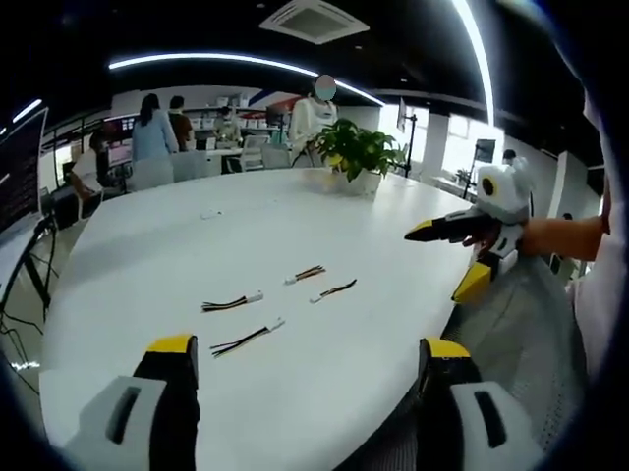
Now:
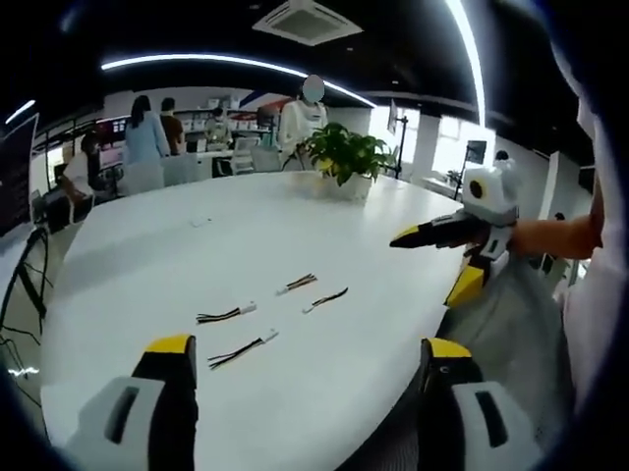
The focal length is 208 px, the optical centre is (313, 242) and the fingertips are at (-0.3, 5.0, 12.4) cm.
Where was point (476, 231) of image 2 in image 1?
[487, 228]
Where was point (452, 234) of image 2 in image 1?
[464, 230]
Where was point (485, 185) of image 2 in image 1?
[496, 183]
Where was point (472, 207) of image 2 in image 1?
[484, 204]
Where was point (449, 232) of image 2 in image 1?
[461, 228]
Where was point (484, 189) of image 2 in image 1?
[495, 187]
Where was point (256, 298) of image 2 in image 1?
[263, 288]
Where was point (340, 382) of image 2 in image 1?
[347, 374]
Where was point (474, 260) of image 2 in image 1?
[483, 257]
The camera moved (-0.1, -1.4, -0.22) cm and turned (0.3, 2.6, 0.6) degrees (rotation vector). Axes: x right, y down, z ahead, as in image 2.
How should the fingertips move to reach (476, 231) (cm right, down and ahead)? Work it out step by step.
Match in image 1: (487, 228)
Lens distortion: too large to triangulate
Depth ≈ 21.2 cm
Right of the camera ≈ 21.5 cm
Down from the camera ≈ -1.6 cm
Offset = (right, down, depth) - fingertips = (21.5, -1.6, 21.2) - (-0.3, 5.0, 12.4) = (21.8, -6.6, 8.8) cm
If I closed now, would that point be between the fingertips? no
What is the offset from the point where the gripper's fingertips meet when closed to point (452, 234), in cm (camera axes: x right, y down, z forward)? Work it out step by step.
Match in image 1: (464, 230)
Lens distortion: too large to triangulate
Depth ≈ 21.9 cm
Right of the camera ≈ 17.5 cm
Down from the camera ≈ -1.1 cm
Offset = (right, down, depth) - fingertips = (17.5, -1.1, 21.9) - (-0.3, 5.0, 12.4) = (17.8, -6.1, 9.5) cm
If I closed now, would that point be between the fingertips? no
